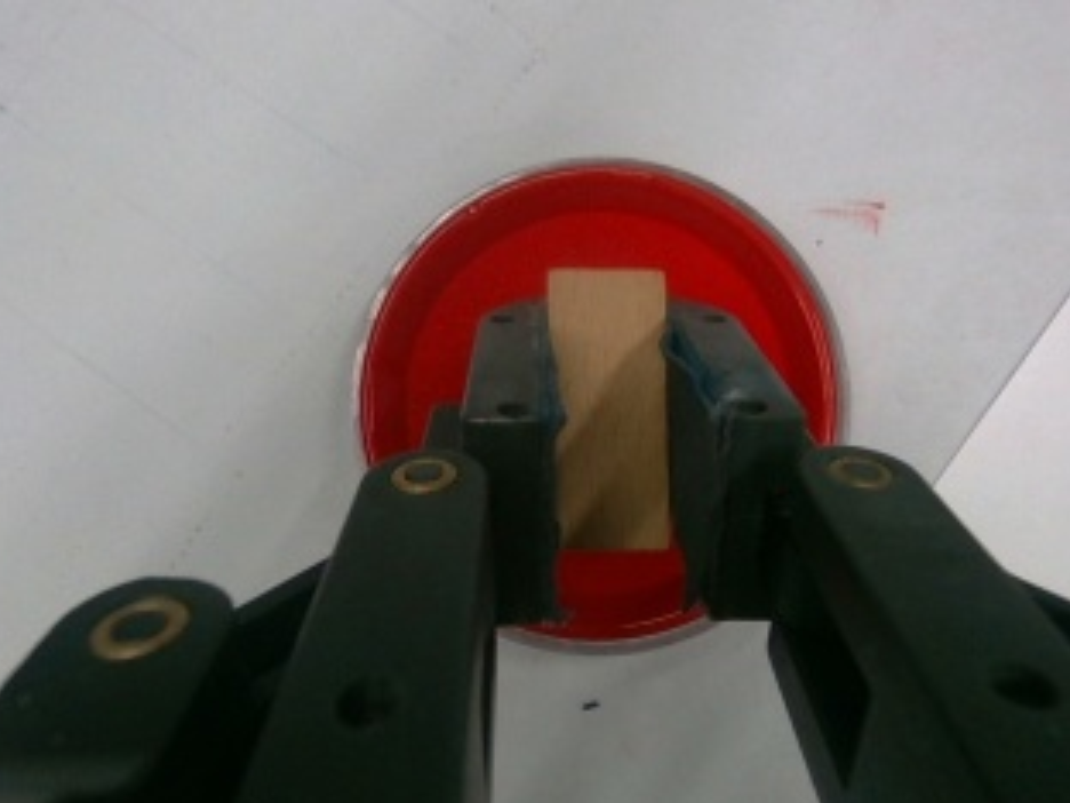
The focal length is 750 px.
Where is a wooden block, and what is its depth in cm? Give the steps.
Pixel: (605, 300)
Opposite edges: (606, 268), (612, 546)
Span in the image = sqrt((612 - 606)^2 + (546 - 268)^2) = 278 px
True span ≈ 3.5 cm
Distance = focal length * true span / span in the image = 750 * 3.5 / 278 = 9.4 cm
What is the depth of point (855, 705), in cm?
6.9
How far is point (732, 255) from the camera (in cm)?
11.9
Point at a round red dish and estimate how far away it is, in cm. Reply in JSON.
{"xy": [601, 214], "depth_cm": 12.2}
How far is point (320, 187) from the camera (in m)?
0.14
